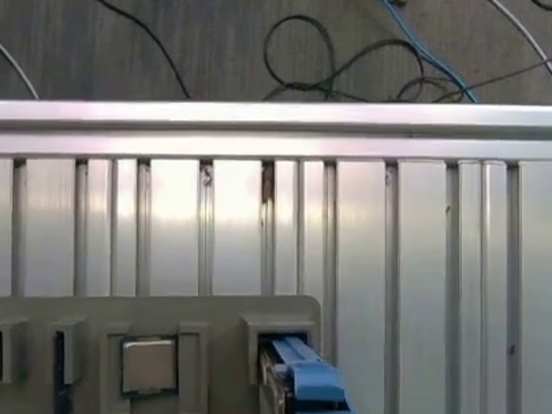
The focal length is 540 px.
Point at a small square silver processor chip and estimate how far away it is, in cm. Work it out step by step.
Pixel: (148, 357)
Edges: (149, 338), (149, 395)
Size in pixels = 395 - 338 = 57 px
Real size ≈ 3.5 cm
Depth = focal length * real size / size in pixels = 540 * 3.5 / 57 = 33.2 cm
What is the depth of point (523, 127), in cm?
35.2
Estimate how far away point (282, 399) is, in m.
0.197
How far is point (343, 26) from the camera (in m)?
1.204
